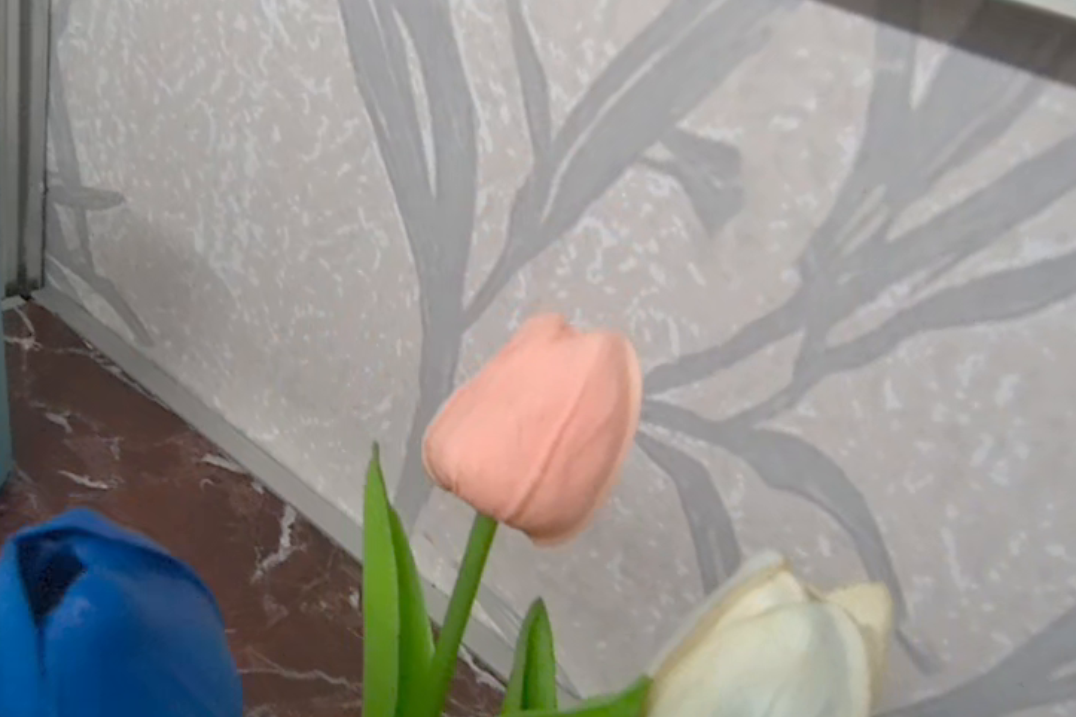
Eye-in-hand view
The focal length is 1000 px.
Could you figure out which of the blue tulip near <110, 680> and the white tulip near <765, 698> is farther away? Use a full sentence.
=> Ranking the blue tulip near <110, 680> and the white tulip near <765, 698> by depth, the farther comes out as the white tulip.
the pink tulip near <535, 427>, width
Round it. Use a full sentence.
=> To fit around the pink tulip near <535, 427>, the fingers should spread 0.03 m.
